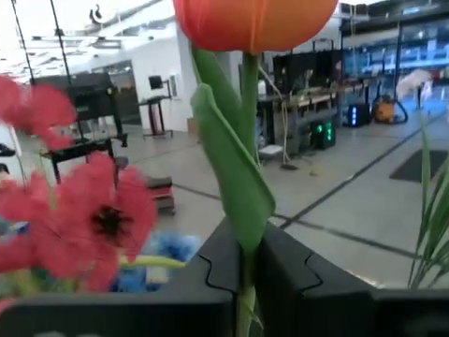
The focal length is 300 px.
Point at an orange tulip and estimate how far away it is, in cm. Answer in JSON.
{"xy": [253, 26], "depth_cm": 7.5}
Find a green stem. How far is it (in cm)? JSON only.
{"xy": [246, 125], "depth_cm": 9.2}
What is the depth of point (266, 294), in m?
0.081
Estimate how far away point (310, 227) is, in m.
2.645
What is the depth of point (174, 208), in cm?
322.4
